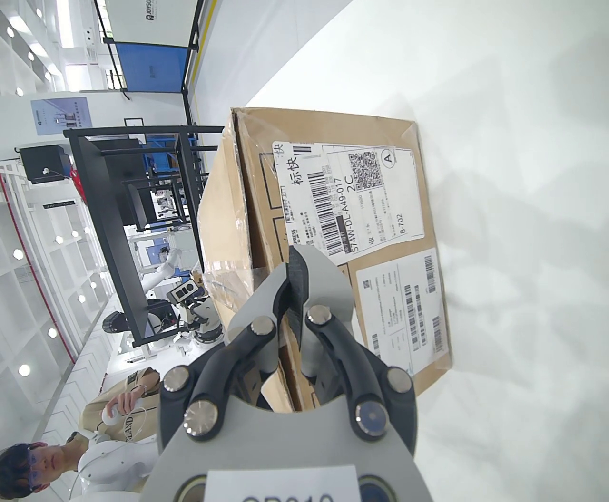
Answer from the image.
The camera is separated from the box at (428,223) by 7.6in.
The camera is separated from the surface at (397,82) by 7.5in.
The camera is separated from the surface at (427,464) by 10.3in.
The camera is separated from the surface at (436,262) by 7.8in.
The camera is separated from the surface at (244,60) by 68.7in.
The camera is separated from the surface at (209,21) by 87.8in.
